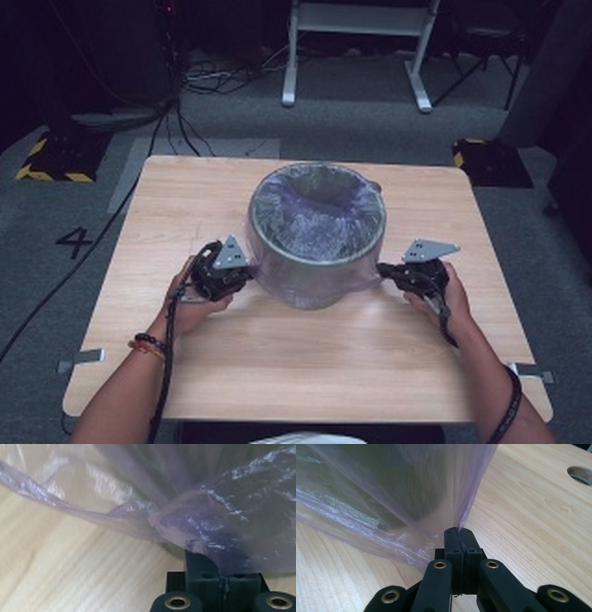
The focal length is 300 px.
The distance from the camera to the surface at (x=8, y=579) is 18.3 centimetres.
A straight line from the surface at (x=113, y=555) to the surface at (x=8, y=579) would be 6.2 centimetres long.
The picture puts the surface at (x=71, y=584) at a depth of 17.1 centimetres.
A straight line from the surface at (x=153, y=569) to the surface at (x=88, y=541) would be 4.7 centimetres long.
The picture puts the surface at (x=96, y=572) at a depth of 17.2 centimetres.
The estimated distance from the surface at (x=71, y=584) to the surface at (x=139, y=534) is 4.7 centimetres.
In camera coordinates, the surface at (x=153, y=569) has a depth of 16.5 centimetres.
